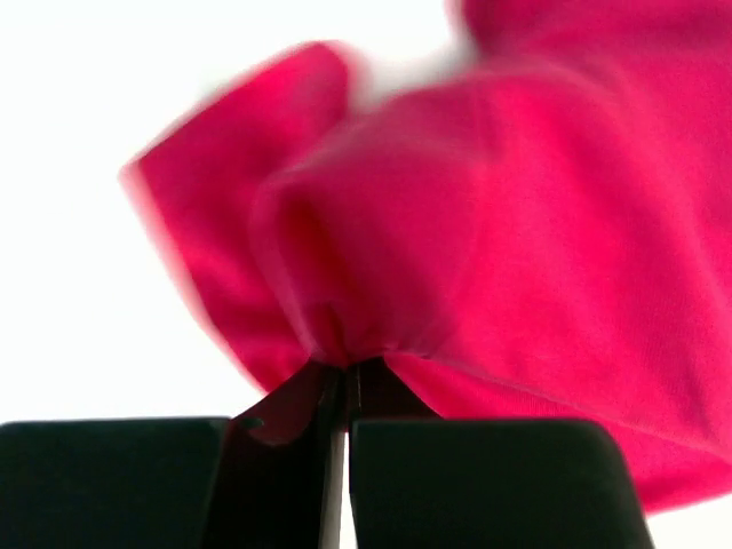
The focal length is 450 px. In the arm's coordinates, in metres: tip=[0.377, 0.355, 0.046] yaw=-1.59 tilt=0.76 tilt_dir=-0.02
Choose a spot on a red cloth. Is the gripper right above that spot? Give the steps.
Red cloth: pixel (511, 231)
Spot straight below the gripper: (353, 328)
Gap right in the image ~ 0.051 m
Gap up in the image ~ 0.034 m
Image right, in the arm's axes = (cos(yaw), sin(yaw)) = (cos(-1.59), sin(-1.59)) = (-0.019, -1.000)
Image up, in the arm's axes = (-sin(yaw), cos(yaw)) = (1.000, -0.019)
Move = gap right * image right + gap up * image up = 0.051 * (-0.019, -1.000) + 0.034 * (1.000, -0.019) = (0.033, -0.052) m
New position = tip + move = (0.377, 0.355) + (0.033, -0.052) = (0.410, 0.303) m
Distance to move = sqrt(0.033**2 + (-0.052)**2) = 0.062 m
Lined up (within 0.02 m)? 0.062 >= 0.02, so no
